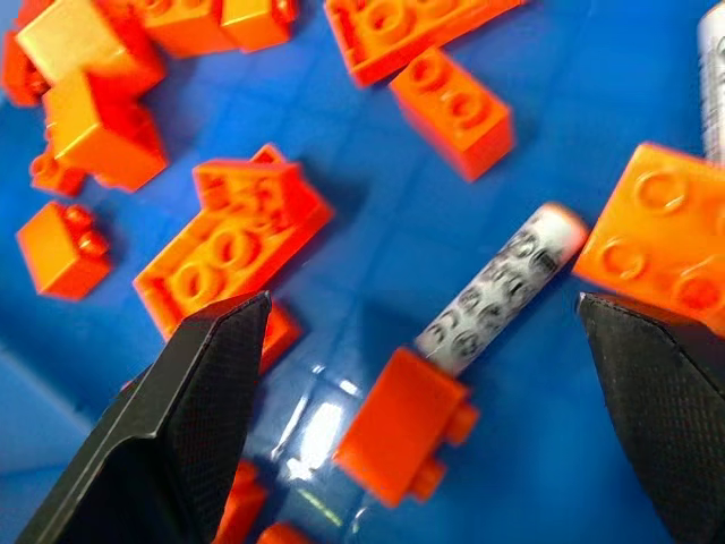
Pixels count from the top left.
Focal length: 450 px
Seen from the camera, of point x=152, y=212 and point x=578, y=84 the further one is point x=152, y=212.
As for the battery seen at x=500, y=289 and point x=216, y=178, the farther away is point x=216, y=178.
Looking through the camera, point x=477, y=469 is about 105 mm away.
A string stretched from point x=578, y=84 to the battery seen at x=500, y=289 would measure 63 mm.
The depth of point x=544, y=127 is 121 mm.
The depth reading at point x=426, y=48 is 137 mm.
